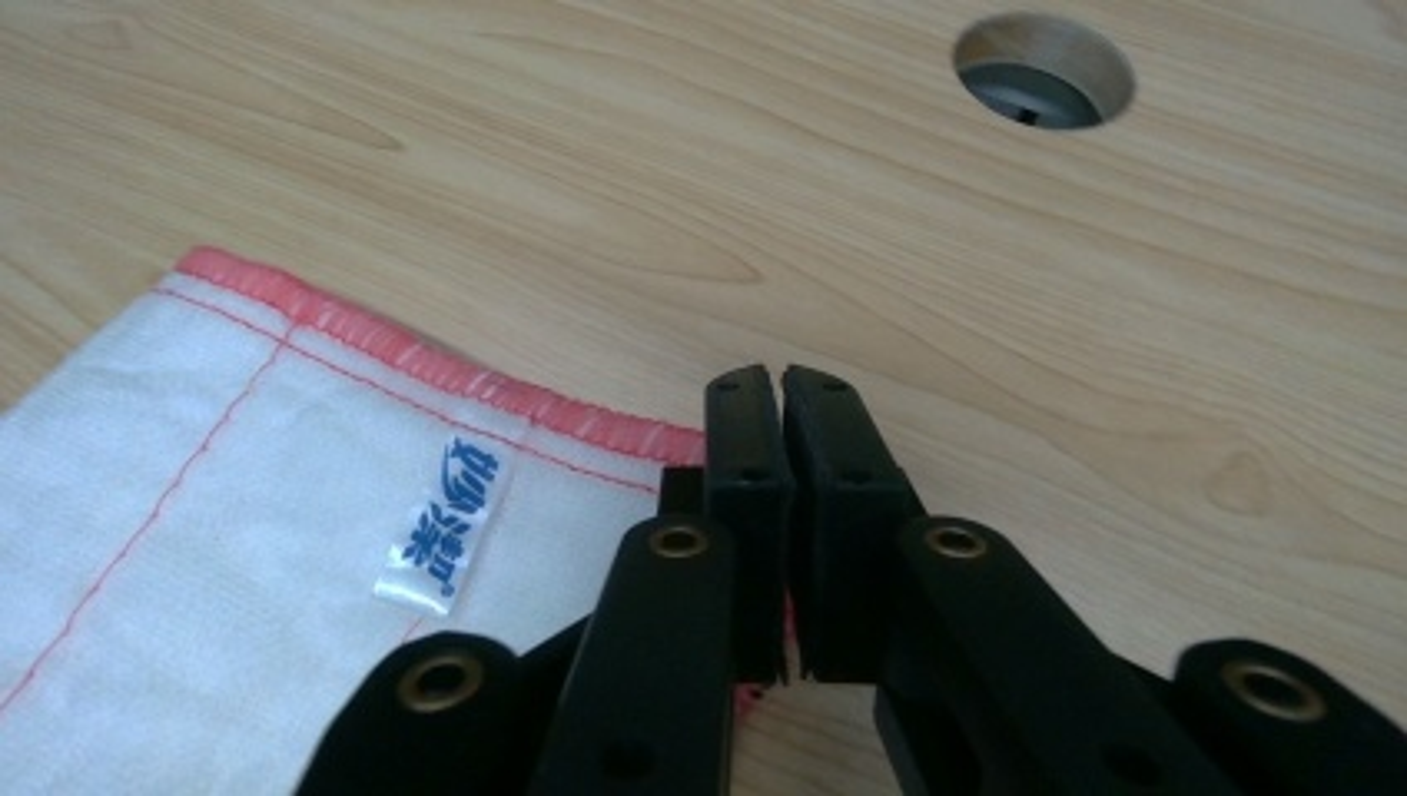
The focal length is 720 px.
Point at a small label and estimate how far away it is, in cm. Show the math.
Pixel: (433, 555)
Endpoints: (410, 601), (482, 441)
Apparent size = √((482 - 410)² + (601 - 441)²) = 175 px
True size ≈ 3.3 cm
Depth = focal length × true size / apparent size = 720 × 3.3 / 175 = 13.6 cm
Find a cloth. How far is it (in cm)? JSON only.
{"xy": [230, 439], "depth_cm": 14.2}
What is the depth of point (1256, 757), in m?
0.052
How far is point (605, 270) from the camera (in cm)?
16.4
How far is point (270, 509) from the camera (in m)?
0.135
